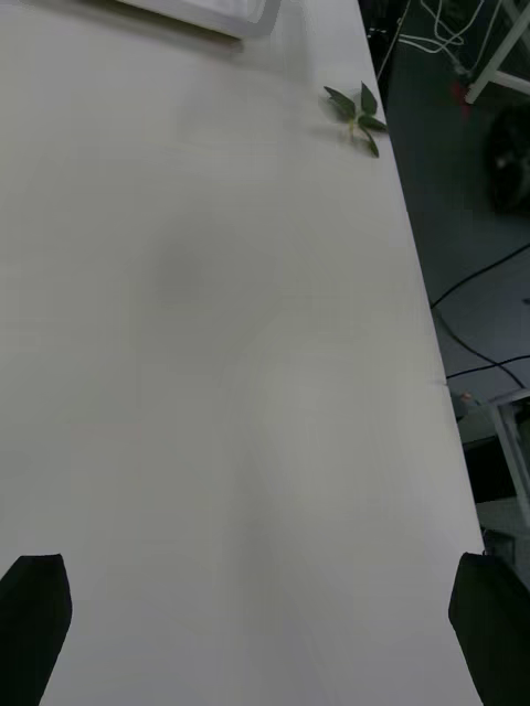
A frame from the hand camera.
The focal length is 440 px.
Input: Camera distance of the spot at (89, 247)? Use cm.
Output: Maybe 35.6cm.
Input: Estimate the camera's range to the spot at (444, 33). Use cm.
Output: Estimated at 269.6cm.
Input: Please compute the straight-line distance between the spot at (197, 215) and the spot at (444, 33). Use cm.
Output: My estimate is 320.4cm.
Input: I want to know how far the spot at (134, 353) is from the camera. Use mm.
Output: It's 322mm away.
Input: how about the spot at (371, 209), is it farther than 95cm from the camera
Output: No.
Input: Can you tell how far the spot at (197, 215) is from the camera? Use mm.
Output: It's 406mm away.
